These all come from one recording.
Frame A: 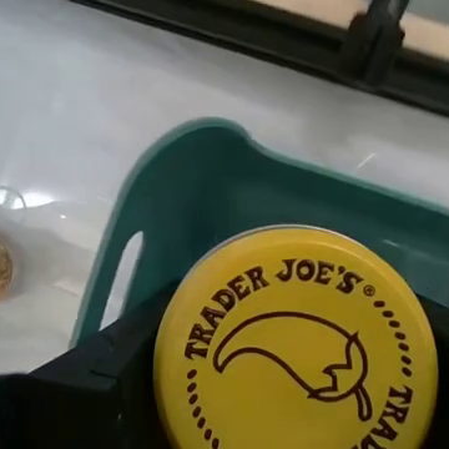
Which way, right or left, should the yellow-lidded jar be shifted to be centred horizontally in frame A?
left
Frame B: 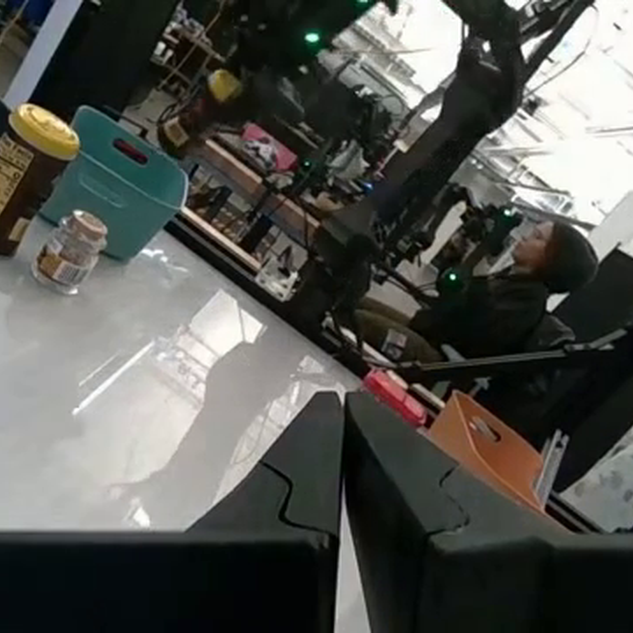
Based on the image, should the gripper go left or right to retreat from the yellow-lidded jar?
right
